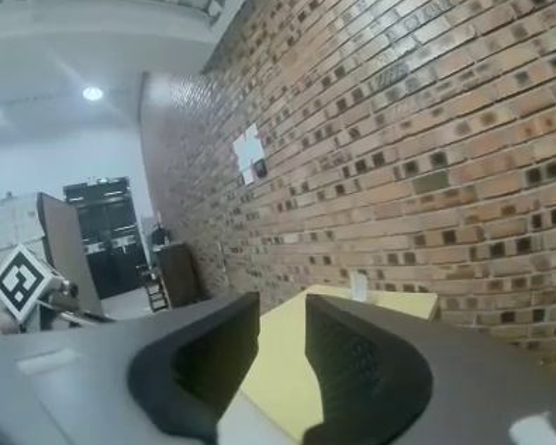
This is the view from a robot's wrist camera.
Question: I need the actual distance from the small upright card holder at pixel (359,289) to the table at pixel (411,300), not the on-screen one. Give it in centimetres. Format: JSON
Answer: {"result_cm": 19.0}

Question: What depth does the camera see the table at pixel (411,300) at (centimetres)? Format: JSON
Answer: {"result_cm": 65.8}

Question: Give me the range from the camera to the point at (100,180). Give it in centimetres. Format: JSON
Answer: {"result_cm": 454.7}

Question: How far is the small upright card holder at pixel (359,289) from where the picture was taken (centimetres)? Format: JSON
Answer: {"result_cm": 70.8}

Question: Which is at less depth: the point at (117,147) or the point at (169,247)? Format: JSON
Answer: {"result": "point at (169,247)"}

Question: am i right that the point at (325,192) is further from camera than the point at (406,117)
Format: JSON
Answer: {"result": true}

